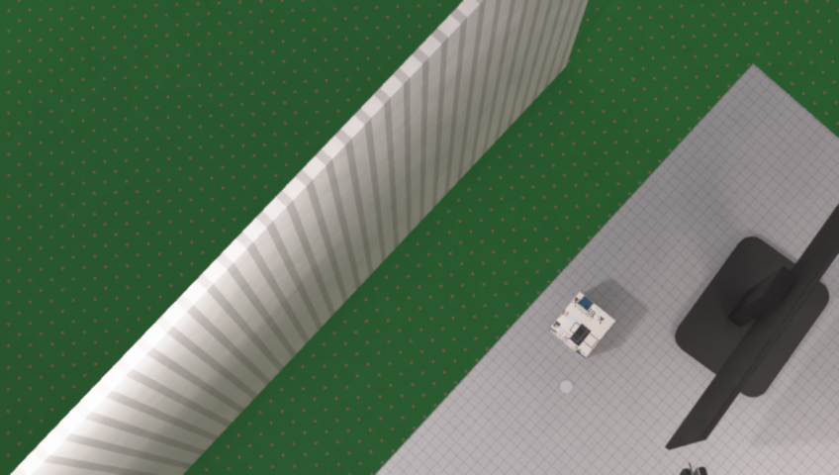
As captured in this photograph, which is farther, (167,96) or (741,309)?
(167,96)

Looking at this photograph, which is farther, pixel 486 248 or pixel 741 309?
pixel 486 248

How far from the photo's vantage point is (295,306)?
3028mm

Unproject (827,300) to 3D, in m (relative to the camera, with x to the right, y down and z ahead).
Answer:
(0.650, 0.100, 2.686)

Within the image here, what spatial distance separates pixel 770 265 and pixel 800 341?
13.0 centimetres

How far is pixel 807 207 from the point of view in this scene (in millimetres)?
2721

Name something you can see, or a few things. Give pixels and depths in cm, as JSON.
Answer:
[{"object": "box", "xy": [582, 325], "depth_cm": 262.2}]

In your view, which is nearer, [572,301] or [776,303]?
[776,303]

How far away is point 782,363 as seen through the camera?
2.67 m

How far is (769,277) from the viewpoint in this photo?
2497mm

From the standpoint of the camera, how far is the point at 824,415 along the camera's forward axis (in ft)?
8.74

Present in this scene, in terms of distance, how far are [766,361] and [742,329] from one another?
0.207ft

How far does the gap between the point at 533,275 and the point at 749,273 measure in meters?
0.91

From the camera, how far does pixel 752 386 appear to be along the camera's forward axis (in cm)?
266.2

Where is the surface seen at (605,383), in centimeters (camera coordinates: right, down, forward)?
(29.5, 23.1, 267.2)

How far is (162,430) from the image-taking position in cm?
285.6

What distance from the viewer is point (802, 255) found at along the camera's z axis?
2556 mm

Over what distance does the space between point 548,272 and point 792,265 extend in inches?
36.16
